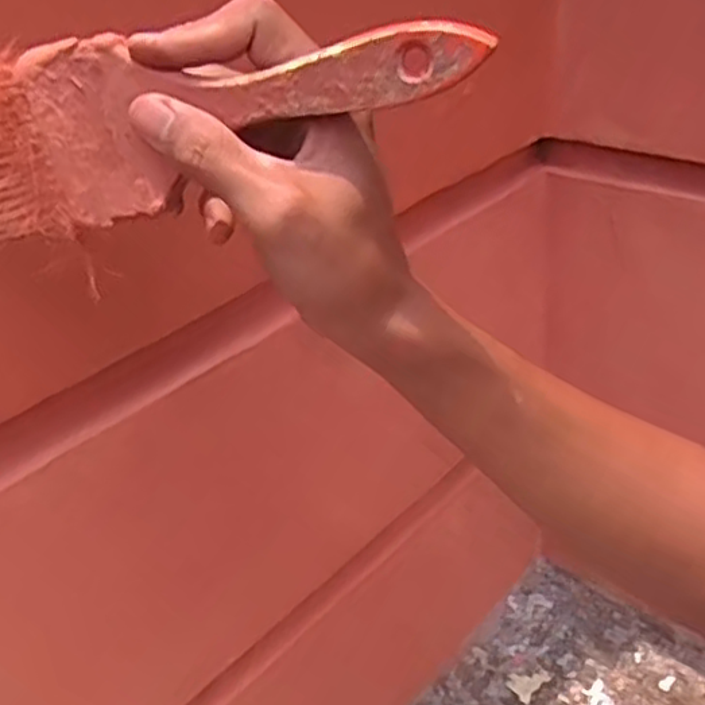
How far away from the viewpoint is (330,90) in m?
0.273

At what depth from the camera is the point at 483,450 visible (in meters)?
0.349

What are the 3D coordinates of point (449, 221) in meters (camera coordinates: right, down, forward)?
(0.086, -0.115, 0.691)

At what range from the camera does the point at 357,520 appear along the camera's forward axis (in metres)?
0.680

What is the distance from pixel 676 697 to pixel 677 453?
0.603 metres

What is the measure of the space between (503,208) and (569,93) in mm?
168

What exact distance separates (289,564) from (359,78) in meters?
0.484

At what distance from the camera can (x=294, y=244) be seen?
0.914 feet

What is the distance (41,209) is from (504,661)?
0.776 m

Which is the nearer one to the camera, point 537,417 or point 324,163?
point 324,163

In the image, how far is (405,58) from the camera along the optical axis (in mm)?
268

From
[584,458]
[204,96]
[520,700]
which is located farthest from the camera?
[520,700]

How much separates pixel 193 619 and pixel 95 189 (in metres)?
0.430

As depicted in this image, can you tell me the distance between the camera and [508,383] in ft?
1.084

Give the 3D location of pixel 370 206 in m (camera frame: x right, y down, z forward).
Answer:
(0.007, -0.053, 0.290)

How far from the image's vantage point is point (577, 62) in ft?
2.382

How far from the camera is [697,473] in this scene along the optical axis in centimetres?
35.8

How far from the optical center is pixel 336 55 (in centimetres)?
26.9

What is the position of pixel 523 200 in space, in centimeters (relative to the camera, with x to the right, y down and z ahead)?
(15.0, -13.4, 68.6)

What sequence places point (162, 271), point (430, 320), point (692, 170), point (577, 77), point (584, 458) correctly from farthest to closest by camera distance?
point (577, 77) > point (692, 170) > point (162, 271) > point (584, 458) > point (430, 320)

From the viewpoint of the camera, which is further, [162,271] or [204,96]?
[162,271]

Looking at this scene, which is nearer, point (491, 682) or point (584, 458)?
point (584, 458)

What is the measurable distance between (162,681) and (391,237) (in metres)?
0.458
